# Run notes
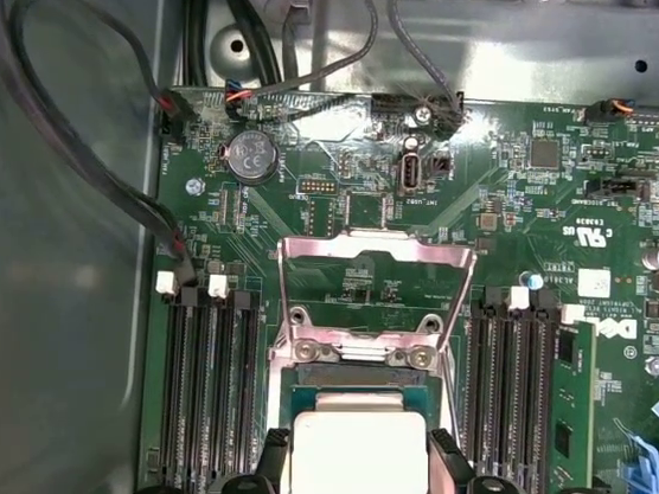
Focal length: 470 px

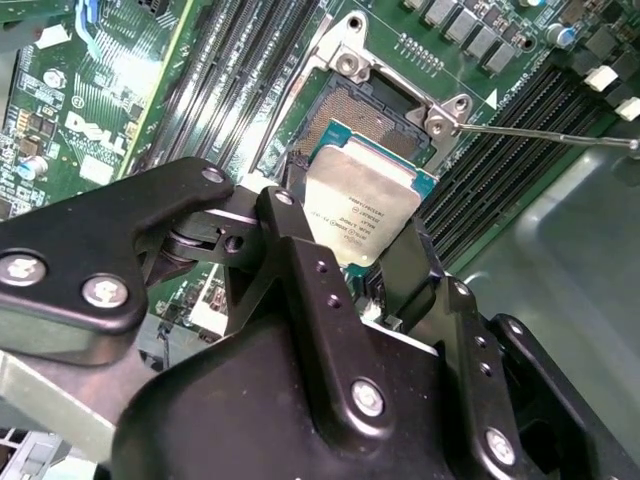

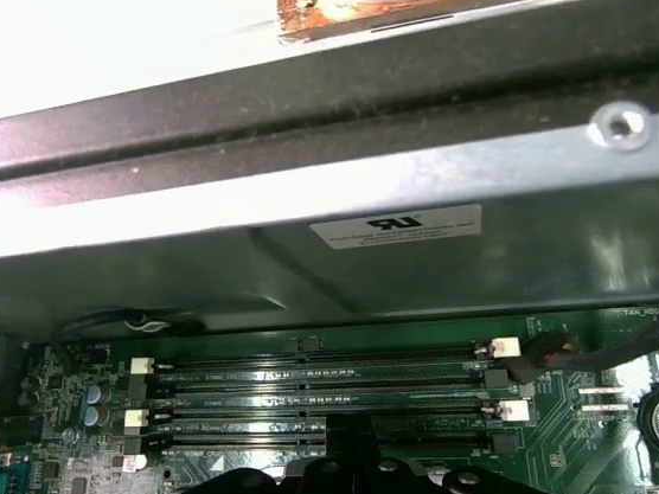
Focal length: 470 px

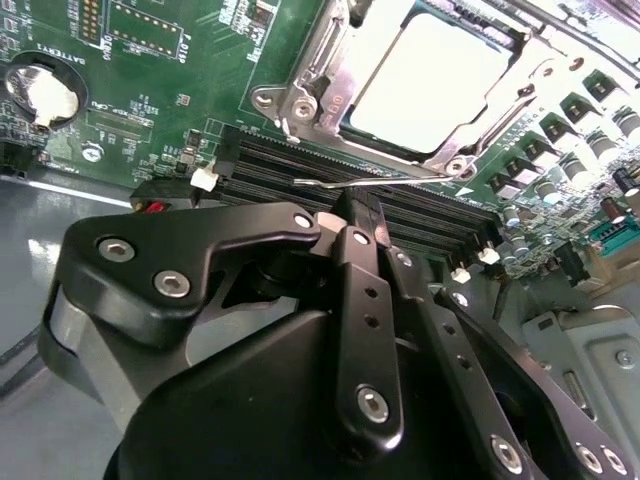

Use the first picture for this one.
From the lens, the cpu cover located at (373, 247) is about 0.143 m away.
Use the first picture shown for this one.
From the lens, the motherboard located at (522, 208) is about 0.195 m away.
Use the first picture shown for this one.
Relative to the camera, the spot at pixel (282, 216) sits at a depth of 0.198 m.
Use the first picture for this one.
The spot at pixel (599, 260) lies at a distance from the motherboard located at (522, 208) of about 0.039 m.
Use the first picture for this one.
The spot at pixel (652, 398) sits 0.190 m from the camera.
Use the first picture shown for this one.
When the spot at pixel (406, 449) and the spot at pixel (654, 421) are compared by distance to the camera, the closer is the spot at pixel (406, 449).
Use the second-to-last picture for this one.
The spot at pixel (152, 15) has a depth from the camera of 0.296 m.
